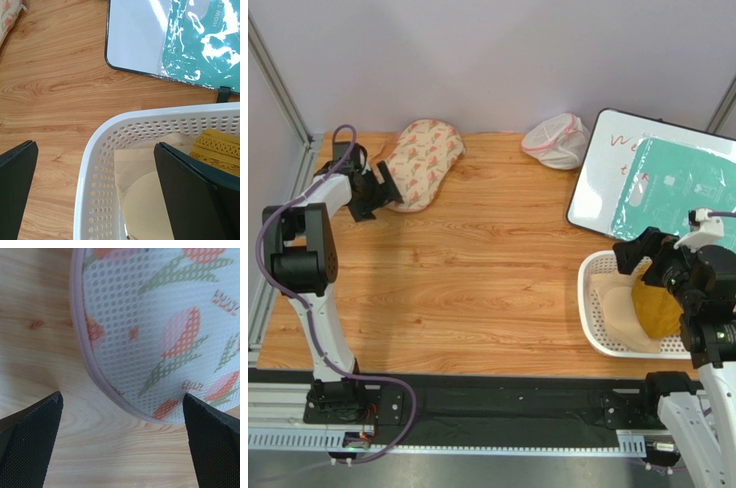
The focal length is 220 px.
> How far sideways must you move the gripper to be aligned with the basket seen at [185, 117] (mm)?
112 millimetres to the right
> How far is the teal sheet seen at [236, 45] in front of your fingers, counting only the gripper's forward direction (mm)?
166 millimetres
> Work out how far left or right the teal sheet seen at [236, 45] is from the claw. Use mm.
181 millimetres to the right
> What is the forward (approach-axis) distance from the jaw tips to the basket seen at [185, 117] (mm)?
89 millimetres
